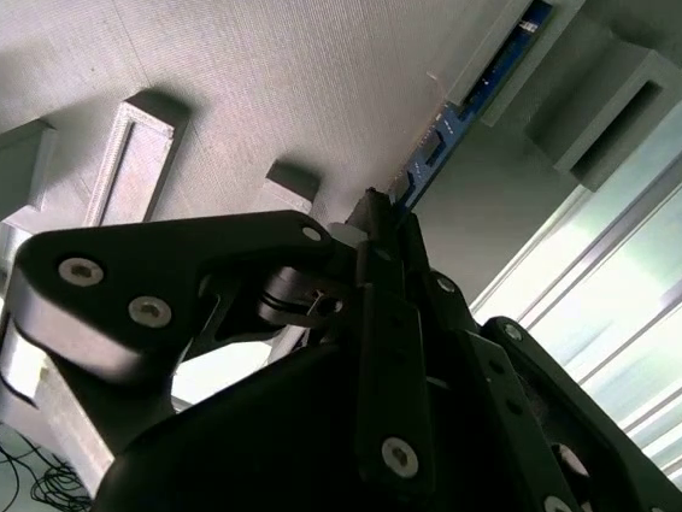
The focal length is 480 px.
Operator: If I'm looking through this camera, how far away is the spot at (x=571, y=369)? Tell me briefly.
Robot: Estimated at 202 mm.
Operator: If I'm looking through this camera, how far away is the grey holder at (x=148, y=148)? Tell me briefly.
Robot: Estimated at 149 mm.
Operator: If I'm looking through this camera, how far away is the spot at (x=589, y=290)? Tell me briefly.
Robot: Estimated at 182 mm.
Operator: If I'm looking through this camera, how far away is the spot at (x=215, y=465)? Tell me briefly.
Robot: Estimated at 59 mm.
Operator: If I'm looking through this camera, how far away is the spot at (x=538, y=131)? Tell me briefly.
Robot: Estimated at 145 mm.
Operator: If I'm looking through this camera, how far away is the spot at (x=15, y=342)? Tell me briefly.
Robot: Estimated at 71 mm.
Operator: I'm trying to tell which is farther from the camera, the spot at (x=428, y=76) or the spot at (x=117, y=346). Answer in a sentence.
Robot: I think the spot at (x=428, y=76).
